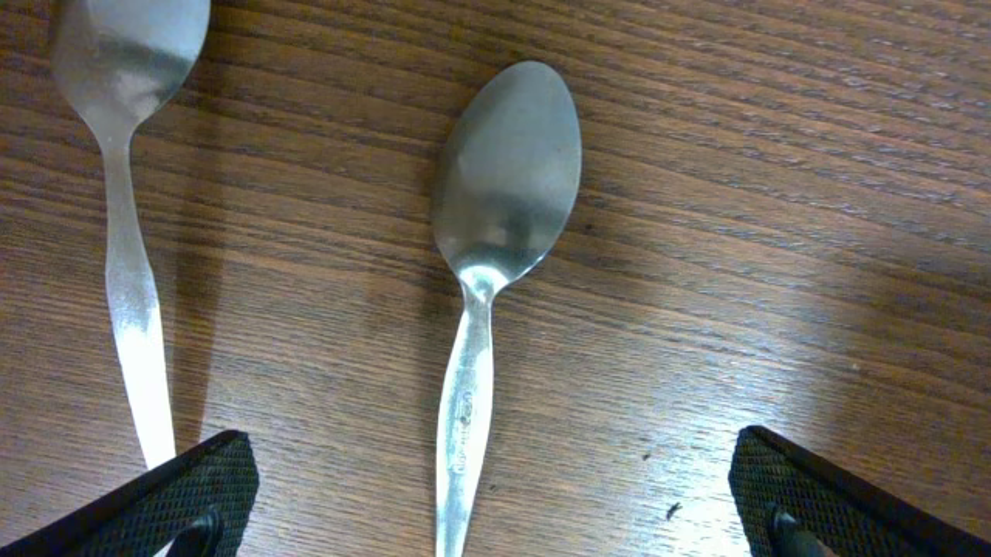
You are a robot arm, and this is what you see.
| end effector tip to the spoon located at (511, 160) distance | 6 cm |
